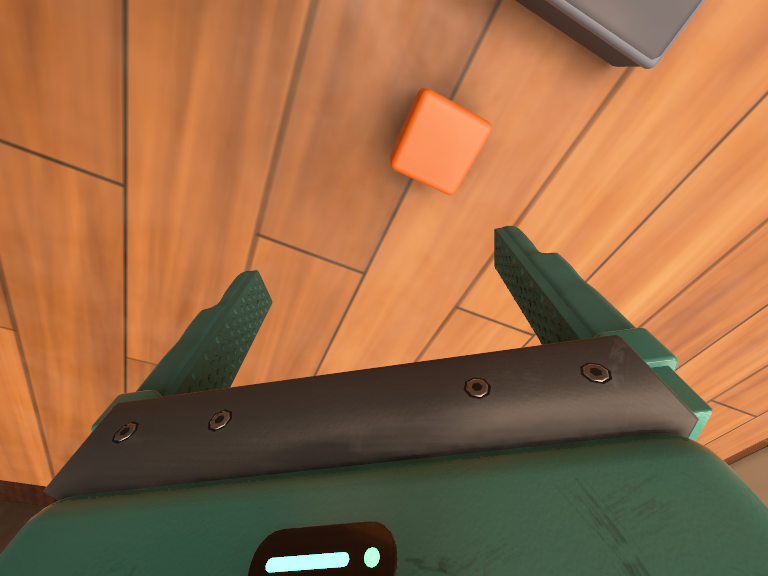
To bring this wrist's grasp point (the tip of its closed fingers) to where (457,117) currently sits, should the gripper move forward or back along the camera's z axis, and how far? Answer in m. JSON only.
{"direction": "forward", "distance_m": 0.019}

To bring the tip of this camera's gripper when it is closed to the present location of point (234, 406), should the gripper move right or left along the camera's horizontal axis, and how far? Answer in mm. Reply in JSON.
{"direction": "left", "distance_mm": 27}

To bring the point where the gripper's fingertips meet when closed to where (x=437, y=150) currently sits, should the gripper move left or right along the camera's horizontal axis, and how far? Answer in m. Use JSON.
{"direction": "right", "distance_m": 0.034}

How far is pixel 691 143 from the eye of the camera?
0.705ft

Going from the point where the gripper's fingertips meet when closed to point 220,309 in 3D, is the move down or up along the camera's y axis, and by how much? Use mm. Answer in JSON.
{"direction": "down", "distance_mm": 18}

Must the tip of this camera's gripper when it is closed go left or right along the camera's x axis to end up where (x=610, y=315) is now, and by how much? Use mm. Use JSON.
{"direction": "right", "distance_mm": 64}

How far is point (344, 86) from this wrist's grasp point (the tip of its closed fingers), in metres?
0.120

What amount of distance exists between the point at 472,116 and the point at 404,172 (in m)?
0.046

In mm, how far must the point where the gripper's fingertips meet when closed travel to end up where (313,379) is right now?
90

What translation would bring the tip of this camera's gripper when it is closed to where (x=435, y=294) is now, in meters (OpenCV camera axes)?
(0.049, 0.015, 0.129)

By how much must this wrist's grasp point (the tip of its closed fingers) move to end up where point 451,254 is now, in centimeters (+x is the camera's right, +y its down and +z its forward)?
(5.9, -1.8, 10.6)

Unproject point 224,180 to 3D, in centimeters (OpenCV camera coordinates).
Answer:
(-11.1, -7.5, 22.0)

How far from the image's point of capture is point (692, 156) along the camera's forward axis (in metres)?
0.220

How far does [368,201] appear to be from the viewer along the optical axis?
23.2 cm

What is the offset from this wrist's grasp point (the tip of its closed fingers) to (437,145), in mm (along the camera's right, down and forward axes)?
(34, -71, 27)

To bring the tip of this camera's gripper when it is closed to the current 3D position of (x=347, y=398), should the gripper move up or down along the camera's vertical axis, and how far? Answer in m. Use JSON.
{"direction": "down", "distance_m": 0.031}

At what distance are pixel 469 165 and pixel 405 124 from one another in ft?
0.144

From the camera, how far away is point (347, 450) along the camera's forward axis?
0.053 metres

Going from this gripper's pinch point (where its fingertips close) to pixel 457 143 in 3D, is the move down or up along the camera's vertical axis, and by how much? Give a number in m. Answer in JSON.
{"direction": "up", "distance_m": 0.072}

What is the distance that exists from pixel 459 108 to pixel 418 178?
0.042m
